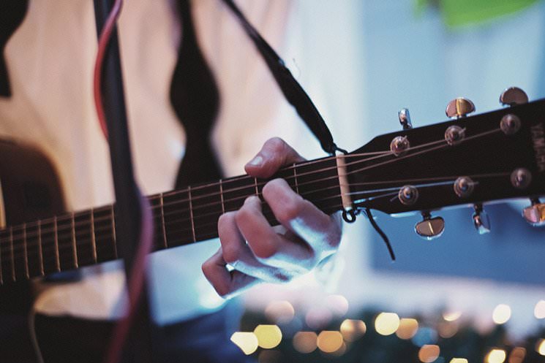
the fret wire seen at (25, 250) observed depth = 747mm.
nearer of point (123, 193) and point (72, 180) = Point (123, 193).
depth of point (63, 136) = 828mm.
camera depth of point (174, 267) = 796mm.
